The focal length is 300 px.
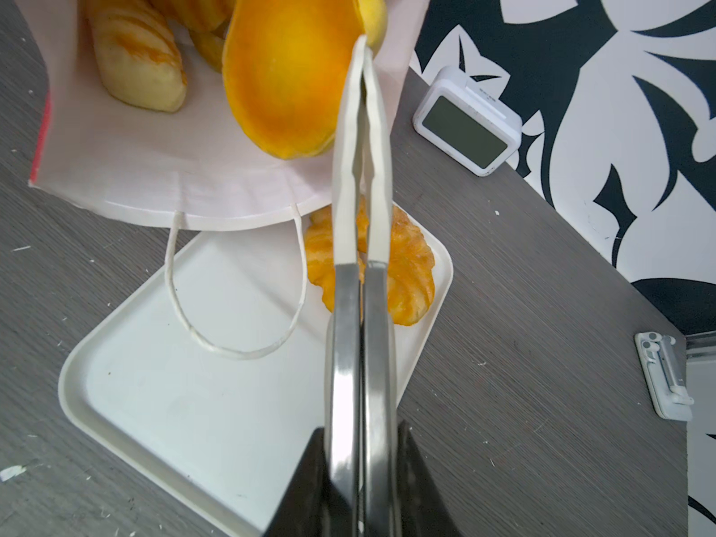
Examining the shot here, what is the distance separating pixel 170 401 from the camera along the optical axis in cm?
21.9

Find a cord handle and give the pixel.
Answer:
[244, 354]

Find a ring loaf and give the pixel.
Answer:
[409,270]

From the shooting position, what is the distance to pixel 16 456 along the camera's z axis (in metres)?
0.184

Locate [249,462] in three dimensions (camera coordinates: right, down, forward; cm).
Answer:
(-8.0, 13.5, 22.2)

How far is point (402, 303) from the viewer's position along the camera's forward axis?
27.5 cm

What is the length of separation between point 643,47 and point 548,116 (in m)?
0.112

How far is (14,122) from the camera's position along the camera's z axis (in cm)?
24.9

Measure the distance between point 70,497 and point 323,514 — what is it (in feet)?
0.752

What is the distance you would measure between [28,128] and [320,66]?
287 mm

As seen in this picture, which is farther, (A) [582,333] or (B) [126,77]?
(A) [582,333]

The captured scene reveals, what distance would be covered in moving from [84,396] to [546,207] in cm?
59.3

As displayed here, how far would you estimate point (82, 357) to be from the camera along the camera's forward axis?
0.673 feet

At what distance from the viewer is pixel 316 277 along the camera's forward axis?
0.865 ft

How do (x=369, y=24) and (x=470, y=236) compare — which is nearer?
(x=369, y=24)

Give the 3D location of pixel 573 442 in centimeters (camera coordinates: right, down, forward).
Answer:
(24.9, 18.8, 34.1)

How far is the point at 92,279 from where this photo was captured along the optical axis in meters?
0.230

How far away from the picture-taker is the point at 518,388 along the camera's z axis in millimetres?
339

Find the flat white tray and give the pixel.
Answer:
(183, 372)

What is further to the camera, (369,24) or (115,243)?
(115,243)
